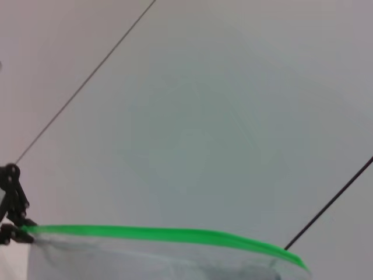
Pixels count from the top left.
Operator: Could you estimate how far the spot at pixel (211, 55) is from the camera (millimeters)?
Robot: About 495 millimetres.
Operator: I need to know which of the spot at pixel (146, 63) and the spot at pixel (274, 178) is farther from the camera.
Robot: The spot at pixel (146, 63).
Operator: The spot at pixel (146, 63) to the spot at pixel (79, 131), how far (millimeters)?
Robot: About 144 millimetres.
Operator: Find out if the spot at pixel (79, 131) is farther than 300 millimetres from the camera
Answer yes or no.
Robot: Yes.
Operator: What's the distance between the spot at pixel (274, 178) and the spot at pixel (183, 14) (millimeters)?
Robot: About 266 millimetres.
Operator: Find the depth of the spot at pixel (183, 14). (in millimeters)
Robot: About 512 millimetres.
